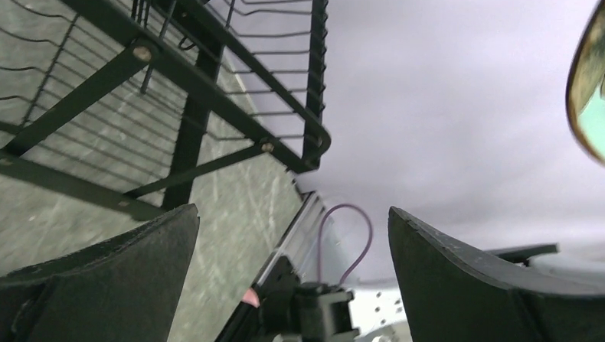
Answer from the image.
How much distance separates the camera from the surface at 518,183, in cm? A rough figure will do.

59

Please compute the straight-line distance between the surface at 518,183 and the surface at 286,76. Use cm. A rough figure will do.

47

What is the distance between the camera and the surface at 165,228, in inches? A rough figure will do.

5

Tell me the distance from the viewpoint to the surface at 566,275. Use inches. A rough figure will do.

16

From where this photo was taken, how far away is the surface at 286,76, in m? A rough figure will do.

0.62

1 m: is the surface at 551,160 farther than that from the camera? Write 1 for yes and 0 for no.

0

